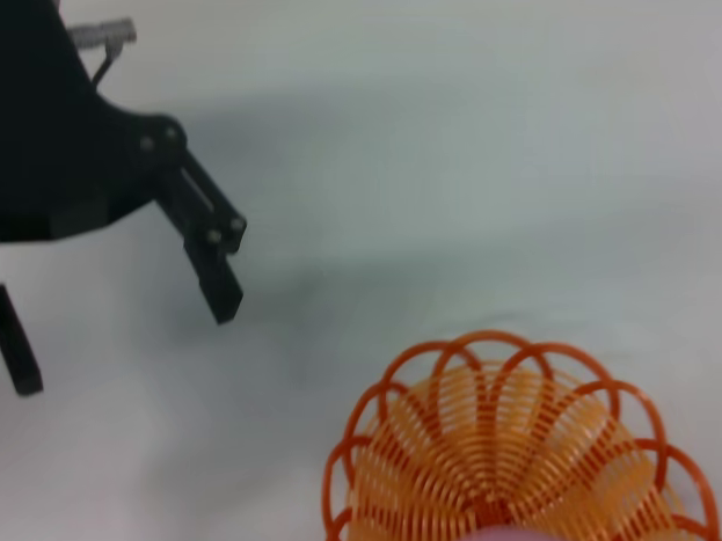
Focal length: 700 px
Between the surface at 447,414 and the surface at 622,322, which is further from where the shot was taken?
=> The surface at 622,322.
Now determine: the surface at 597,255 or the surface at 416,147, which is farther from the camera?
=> The surface at 416,147.
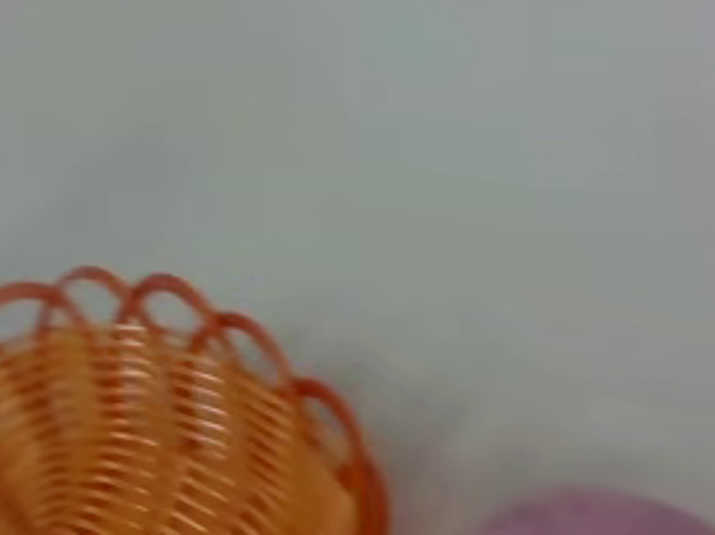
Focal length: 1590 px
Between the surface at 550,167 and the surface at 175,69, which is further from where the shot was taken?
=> The surface at 175,69.
